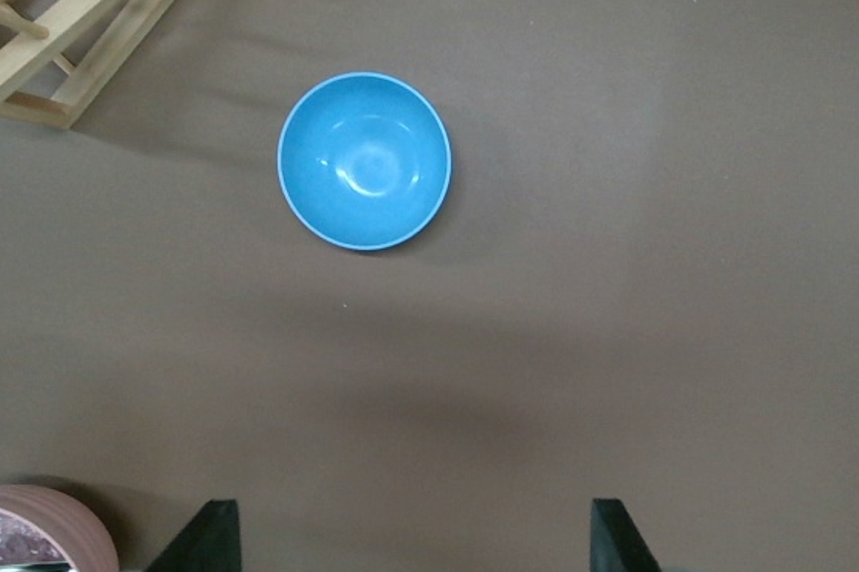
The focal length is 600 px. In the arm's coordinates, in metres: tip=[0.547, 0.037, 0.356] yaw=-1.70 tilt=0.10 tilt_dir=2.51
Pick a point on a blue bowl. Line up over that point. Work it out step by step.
Blue bowl: pixel (365, 163)
Spot straight below the gripper: (461, 287)
Gap right in the image ≈ -0.078 m
Gap up in the image ≈ 0.108 m
Image right, in the arm's axes = (cos(yaw), sin(yaw)) = (cos(-1.70), sin(-1.70)) = (-0.129, -0.992)
Image up, in the arm's axes = (-sin(yaw), cos(yaw)) = (0.992, -0.129)
Move = gap right × image right + gap up × image up = -0.078 × (-0.129, -0.992) + 0.108 × (0.992, -0.129) = (0.117, 0.063) m
Goal = tip + move = (0.547, 0.037) + (0.117, 0.063) = (0.664, 0.100) m
Distance to move = √(0.117² + 0.063²) = 0.133 m
Lined up to begin with (within 0.02 m)? 0.133 ≥ 0.02, so no
